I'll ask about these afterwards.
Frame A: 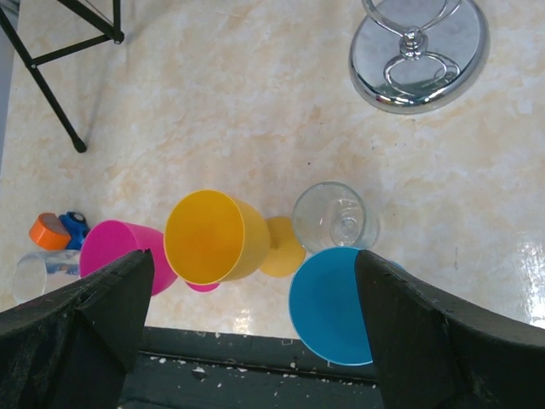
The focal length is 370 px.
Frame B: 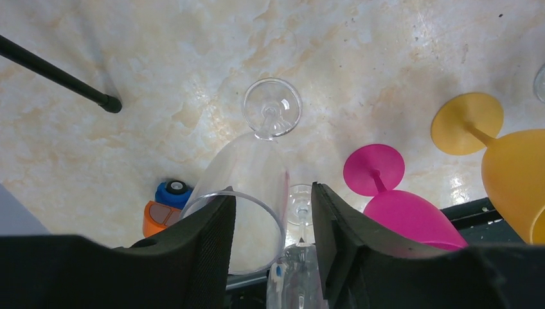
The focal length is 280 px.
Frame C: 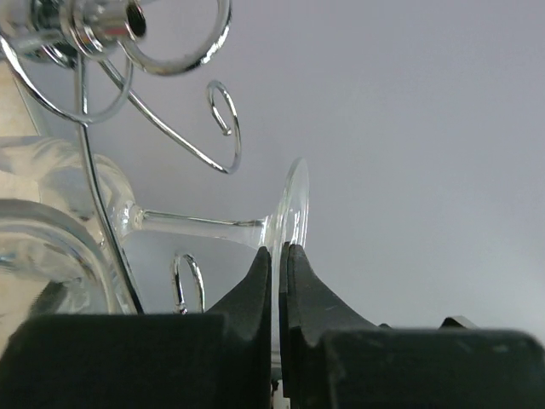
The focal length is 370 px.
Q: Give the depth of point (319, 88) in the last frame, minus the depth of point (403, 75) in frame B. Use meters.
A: 0.178
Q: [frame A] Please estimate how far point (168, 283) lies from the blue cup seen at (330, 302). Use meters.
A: 0.188
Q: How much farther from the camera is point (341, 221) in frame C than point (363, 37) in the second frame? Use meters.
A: 0.287
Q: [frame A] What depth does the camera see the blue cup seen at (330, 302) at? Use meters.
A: 0.280
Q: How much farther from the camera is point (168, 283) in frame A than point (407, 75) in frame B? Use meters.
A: 0.094
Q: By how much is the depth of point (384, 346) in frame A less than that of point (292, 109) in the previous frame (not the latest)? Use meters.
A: 0.206
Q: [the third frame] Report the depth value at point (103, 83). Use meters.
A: 0.519
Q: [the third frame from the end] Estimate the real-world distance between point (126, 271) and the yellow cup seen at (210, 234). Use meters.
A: 0.233
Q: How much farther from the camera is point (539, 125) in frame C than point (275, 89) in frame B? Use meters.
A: 0.132
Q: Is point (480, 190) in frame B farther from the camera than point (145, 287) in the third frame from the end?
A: Yes
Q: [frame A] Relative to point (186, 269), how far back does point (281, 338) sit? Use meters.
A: 0.127
